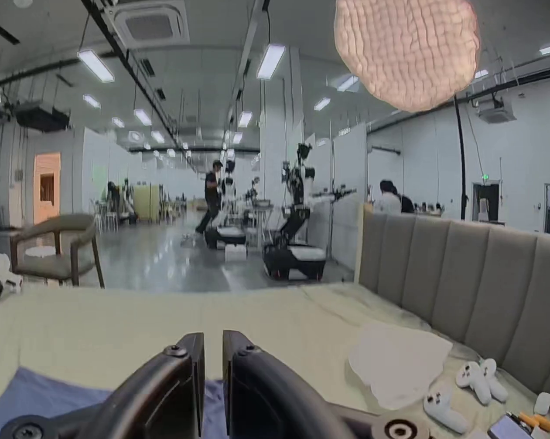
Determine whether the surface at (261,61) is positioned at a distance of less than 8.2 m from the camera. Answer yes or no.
Yes

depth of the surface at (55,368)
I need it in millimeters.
Around 339 mm

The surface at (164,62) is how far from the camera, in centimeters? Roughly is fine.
Around 560 cm

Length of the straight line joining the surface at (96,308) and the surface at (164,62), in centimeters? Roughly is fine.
Around 727 cm

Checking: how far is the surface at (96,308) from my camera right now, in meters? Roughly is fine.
Around 0.68 m

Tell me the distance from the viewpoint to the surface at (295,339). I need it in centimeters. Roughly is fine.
Around 67 cm

